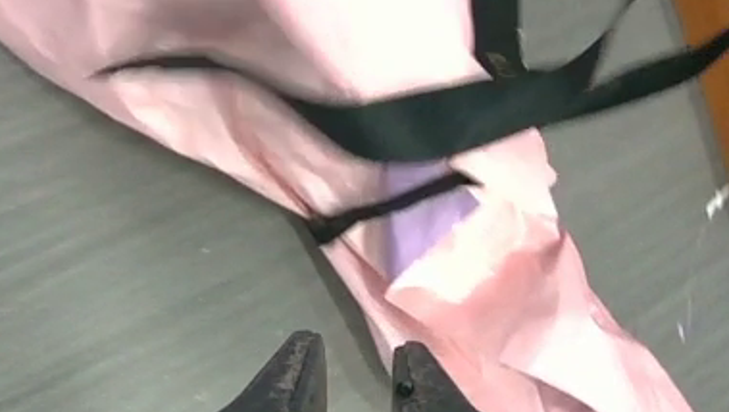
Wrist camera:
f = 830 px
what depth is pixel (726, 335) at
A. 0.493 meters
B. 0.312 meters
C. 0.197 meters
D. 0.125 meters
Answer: A
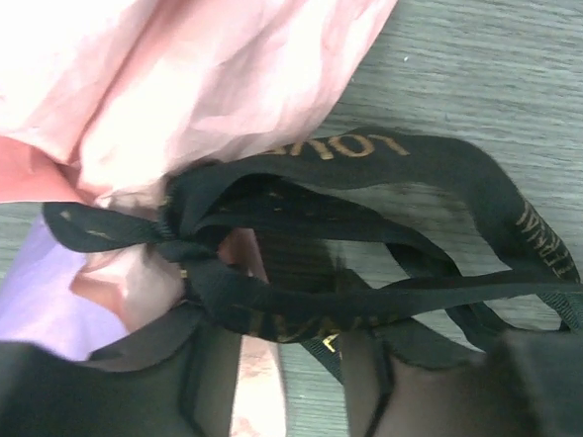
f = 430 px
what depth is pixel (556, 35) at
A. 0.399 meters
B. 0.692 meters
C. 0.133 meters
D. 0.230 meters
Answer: C
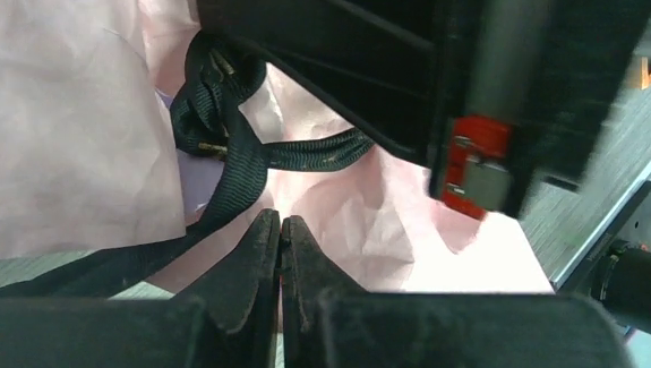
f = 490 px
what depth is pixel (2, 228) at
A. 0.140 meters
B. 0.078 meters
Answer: A
